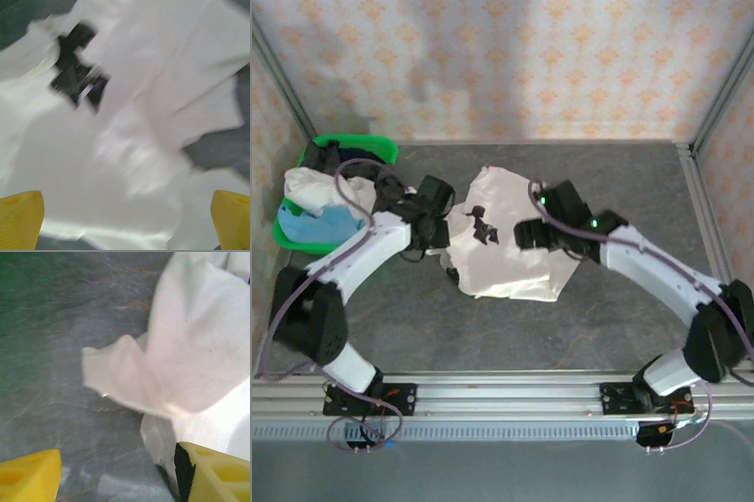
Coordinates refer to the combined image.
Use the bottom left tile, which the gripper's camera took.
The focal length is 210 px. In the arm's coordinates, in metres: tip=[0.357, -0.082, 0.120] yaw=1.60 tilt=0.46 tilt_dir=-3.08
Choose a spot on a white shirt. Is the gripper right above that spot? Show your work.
White shirt: pixel (200, 356)
Spot straight below the gripper: (120, 414)
Offset right in the image ≈ 0.059 m
Offset up in the image ≈ 0.049 m
Image right, in the arm's axes = (cos(yaw), sin(yaw)) = (cos(1.60), sin(1.60)) = (-0.029, 1.000)
Image up, in the arm's axes = (-sin(yaw), cos(yaw)) = (-1.000, -0.029)
Move = offset right · image right + offset up · image up = 0.059 · (-0.029, 1.000) + 0.049 · (-1.000, -0.029) = (-0.051, 0.058) m
New position = tip + move = (0.357, -0.082) + (-0.051, 0.058) = (0.306, -0.024) m
Distance to move = √((-0.051)² + 0.058²) = 0.077 m
Lined up (within 0.02 m)? 0.077 ≥ 0.02, so no
